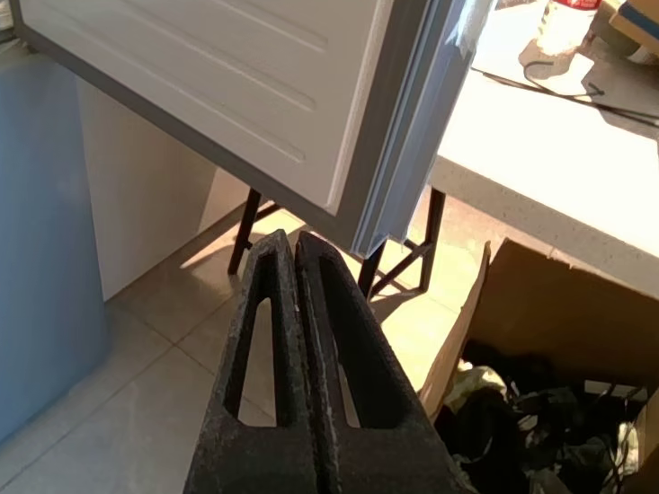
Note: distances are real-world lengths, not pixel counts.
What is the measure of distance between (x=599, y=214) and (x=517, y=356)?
0.86m

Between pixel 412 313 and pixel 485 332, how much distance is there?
256 millimetres

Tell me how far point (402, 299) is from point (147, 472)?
0.83 meters

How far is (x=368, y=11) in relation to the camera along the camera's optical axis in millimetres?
430

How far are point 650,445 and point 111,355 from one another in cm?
115.0

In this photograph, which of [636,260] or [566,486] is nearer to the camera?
[636,260]

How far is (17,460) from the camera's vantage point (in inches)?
42.95

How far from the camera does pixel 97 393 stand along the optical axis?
123.5cm

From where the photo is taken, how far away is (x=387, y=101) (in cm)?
45.9

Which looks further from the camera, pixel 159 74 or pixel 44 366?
pixel 44 366

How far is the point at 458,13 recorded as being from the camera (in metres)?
0.42

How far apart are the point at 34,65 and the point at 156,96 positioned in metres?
0.28

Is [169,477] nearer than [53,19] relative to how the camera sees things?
No

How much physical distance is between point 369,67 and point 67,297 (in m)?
0.83

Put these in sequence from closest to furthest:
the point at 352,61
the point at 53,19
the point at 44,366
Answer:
the point at 352,61 → the point at 53,19 → the point at 44,366

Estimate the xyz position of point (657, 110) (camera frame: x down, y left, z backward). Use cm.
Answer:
(-16.4, -39.0, -76.8)

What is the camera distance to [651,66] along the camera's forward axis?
2.800 ft

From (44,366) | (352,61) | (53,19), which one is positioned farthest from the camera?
(44,366)

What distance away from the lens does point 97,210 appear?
1.13 m

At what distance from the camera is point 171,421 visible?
1229mm

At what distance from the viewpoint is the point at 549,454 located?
125.1 centimetres

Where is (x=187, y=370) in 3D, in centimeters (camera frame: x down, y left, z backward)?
(29.3, 33.9, -132.9)

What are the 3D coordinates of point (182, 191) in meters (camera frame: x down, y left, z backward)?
(-0.131, 0.356, -1.355)
